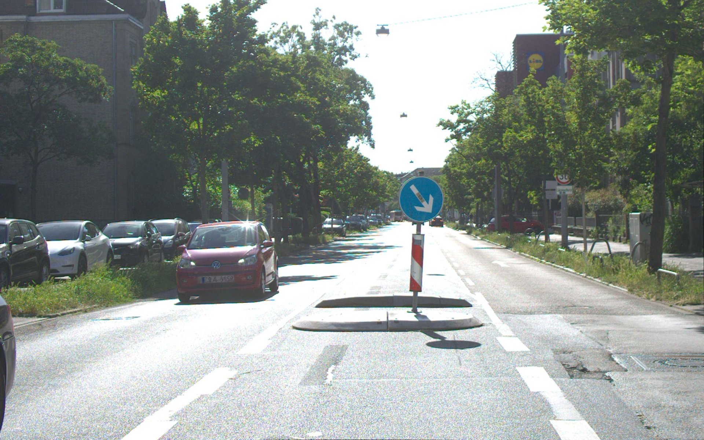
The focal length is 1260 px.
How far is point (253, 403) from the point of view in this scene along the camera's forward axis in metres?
10.1

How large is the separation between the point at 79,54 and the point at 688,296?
187ft

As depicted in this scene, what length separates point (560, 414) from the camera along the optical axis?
9438 mm

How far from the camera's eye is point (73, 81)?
65.3 meters

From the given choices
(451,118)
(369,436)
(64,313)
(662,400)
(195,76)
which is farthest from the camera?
(451,118)

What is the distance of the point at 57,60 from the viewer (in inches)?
2479

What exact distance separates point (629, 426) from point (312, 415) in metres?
2.29

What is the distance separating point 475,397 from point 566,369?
6.08ft

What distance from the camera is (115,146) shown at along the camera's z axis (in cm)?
6184

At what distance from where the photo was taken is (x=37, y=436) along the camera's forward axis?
8742 millimetres

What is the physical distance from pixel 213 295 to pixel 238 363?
11424 millimetres

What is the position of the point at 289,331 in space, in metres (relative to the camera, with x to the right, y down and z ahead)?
(-0.78, 1.51, 16.40)

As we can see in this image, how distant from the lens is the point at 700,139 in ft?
149

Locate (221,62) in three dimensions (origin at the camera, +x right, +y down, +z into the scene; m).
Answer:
(-3.64, -4.32, 35.74)

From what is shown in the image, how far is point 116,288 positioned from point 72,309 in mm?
3046

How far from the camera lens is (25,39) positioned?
6002 cm

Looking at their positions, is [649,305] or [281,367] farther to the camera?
[649,305]

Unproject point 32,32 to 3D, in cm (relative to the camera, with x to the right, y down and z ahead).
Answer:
(-1839, -1052, 7284)

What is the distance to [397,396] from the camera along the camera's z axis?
33.2ft

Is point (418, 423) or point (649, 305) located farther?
point (649, 305)

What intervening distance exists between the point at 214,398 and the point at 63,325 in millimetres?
8253

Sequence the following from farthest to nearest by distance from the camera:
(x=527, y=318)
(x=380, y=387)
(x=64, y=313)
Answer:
(x=64, y=313)
(x=527, y=318)
(x=380, y=387)

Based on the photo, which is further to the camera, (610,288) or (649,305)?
(610,288)
